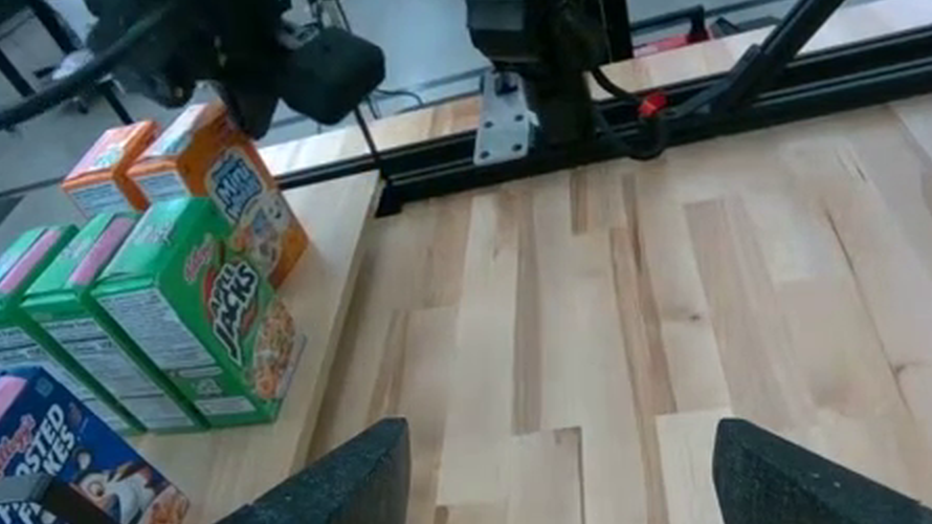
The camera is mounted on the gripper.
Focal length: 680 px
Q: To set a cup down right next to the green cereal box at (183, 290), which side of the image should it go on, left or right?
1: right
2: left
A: 2
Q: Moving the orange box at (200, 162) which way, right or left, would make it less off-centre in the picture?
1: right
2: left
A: 1
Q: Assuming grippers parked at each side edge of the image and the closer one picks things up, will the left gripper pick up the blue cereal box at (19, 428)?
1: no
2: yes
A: 2
